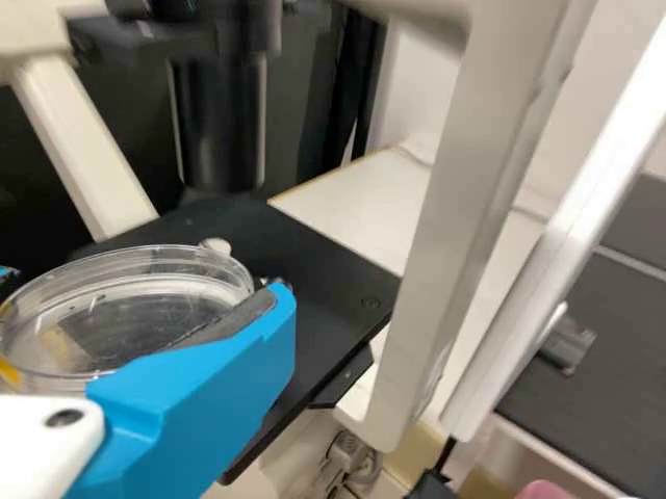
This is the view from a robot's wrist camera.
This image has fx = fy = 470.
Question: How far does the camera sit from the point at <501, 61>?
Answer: 138 millimetres.

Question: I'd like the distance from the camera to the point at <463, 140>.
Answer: 155 millimetres.

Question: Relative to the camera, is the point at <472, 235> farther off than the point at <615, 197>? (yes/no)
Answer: No.

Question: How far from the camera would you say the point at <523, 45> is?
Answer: 132 millimetres.

